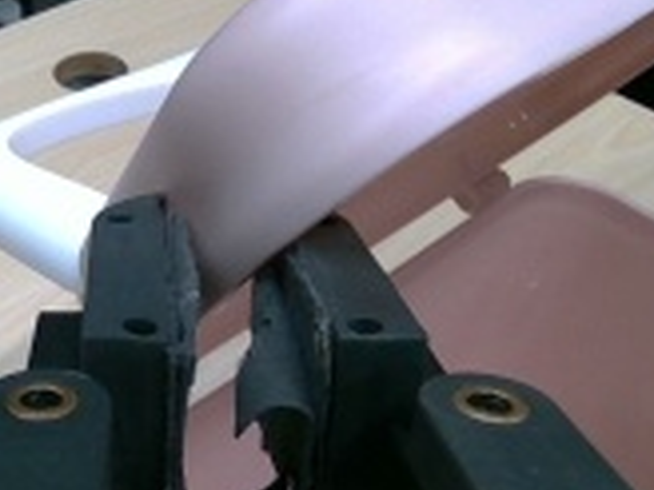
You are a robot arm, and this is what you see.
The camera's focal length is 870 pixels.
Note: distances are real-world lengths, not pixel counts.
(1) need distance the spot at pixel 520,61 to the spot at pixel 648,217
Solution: about 230 mm
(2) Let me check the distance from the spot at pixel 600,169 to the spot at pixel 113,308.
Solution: about 502 mm
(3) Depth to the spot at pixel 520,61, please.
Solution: about 95 mm
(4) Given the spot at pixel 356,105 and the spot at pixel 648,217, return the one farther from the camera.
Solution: the spot at pixel 648,217
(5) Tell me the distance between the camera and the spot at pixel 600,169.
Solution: about 548 mm
